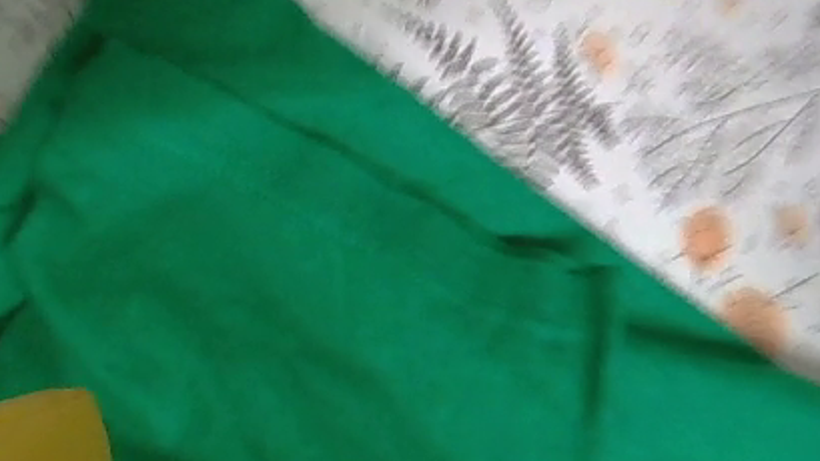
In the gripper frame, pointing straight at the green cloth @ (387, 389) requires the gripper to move down.
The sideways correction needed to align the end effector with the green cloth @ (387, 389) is 2.8 centimeters left.
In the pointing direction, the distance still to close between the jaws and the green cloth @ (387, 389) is 9.8 centimeters.
